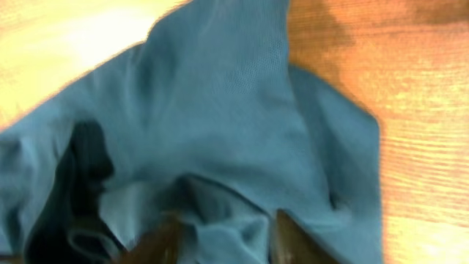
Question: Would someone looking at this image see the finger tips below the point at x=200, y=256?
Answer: No.

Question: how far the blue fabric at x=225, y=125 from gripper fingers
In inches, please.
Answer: Around 4.1 in.

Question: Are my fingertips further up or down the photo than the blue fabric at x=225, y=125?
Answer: Down.

